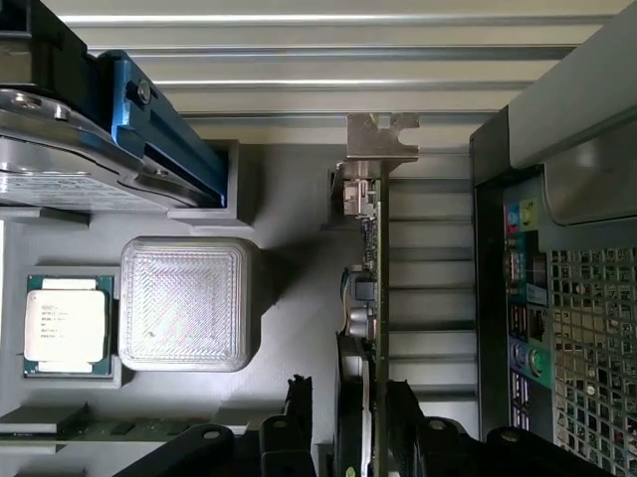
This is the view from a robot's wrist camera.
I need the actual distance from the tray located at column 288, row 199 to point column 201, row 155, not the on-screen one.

7.6 cm

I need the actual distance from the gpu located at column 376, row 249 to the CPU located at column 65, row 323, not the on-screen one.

17.2 cm

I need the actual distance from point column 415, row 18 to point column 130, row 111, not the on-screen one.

20.2 cm

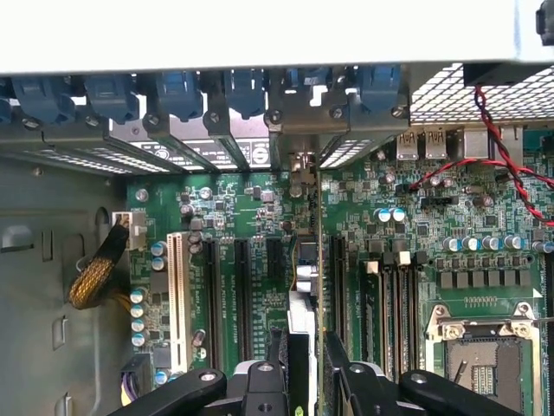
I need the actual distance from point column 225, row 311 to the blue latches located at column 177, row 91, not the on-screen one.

15.8 cm

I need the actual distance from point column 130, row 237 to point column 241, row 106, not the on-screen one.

12.7 cm

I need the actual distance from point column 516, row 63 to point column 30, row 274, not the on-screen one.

18.2 cm

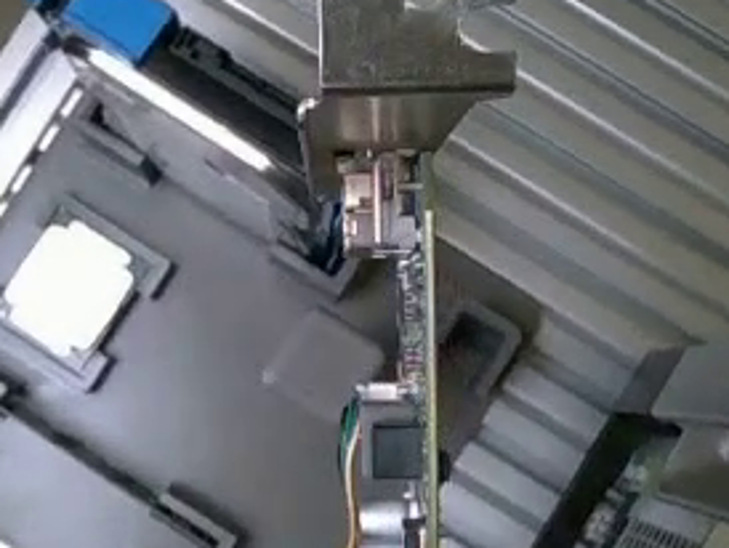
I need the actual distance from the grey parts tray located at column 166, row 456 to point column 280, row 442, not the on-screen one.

4.9 cm

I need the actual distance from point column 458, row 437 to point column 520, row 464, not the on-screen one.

3.0 cm

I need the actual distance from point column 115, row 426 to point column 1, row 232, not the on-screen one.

9.6 cm

